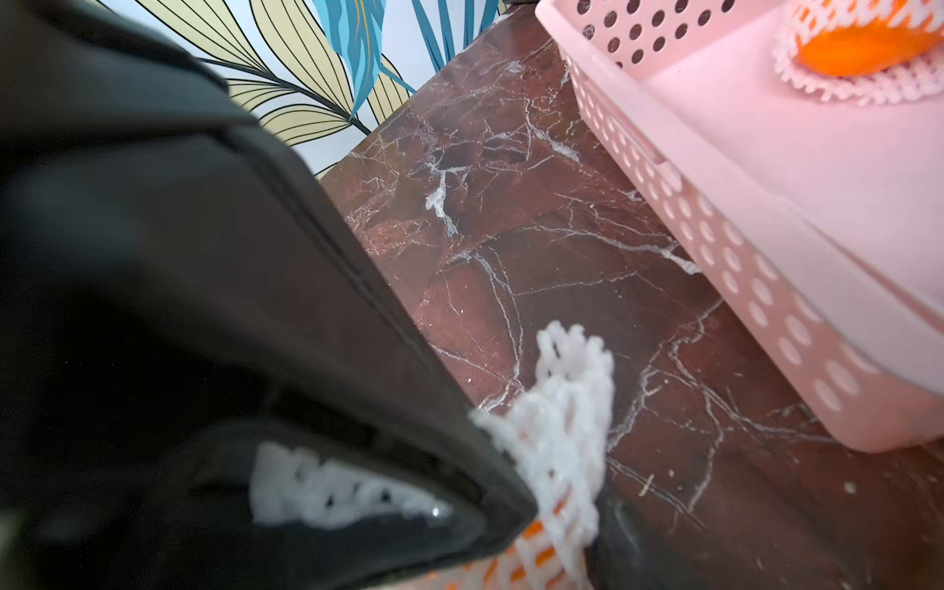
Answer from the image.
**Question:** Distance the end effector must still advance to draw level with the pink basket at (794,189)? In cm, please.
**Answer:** 10.1 cm

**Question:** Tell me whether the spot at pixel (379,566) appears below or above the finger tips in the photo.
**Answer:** below

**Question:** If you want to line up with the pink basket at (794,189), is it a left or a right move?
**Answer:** right

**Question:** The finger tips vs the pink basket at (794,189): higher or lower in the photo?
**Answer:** lower

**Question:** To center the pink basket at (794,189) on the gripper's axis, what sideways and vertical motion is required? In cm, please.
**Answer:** 15.8 cm right, 5.7 cm up

